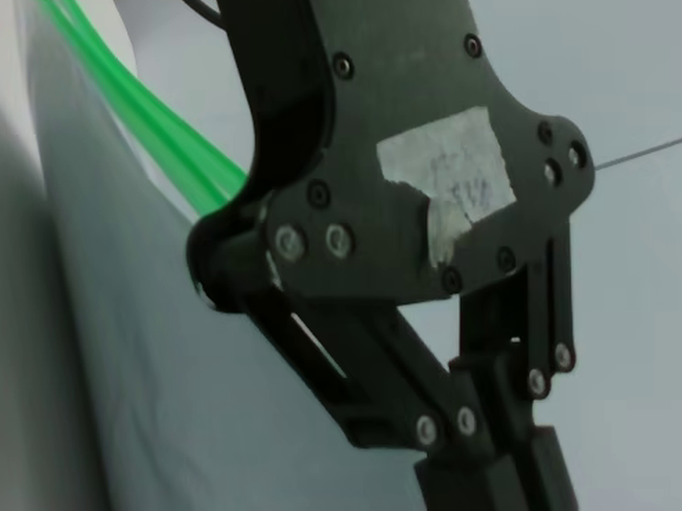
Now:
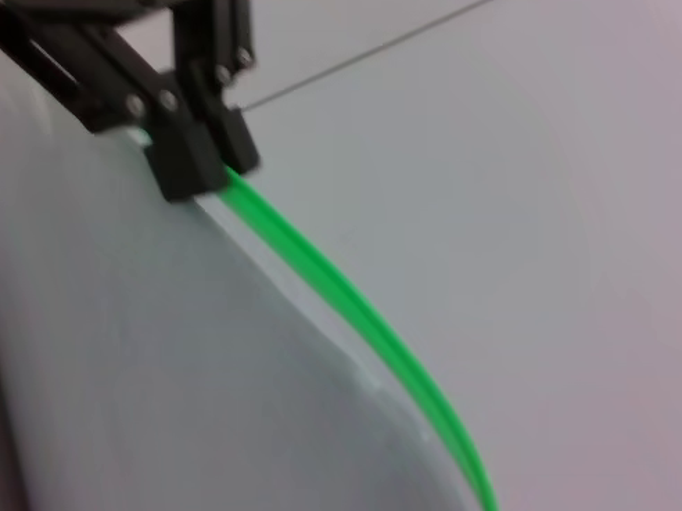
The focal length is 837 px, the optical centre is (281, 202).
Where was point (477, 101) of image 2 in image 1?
[663, 253]
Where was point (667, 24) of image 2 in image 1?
out of view
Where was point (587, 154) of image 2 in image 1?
out of view
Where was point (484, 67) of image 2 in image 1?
[673, 216]
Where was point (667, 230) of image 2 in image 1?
out of view
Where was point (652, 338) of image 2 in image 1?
out of view
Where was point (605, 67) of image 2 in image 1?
out of view
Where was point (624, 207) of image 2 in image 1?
out of view
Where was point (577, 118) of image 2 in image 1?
out of view
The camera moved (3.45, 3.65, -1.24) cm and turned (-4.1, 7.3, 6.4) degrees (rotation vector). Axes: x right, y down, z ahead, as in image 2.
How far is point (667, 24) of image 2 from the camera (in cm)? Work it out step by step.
In image 1: out of view, so can't triangulate
Depth by eye ≈ 52.5 cm
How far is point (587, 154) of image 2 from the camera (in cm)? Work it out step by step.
In image 1: out of view, so can't triangulate
Depth by eye ≈ 50.1 cm
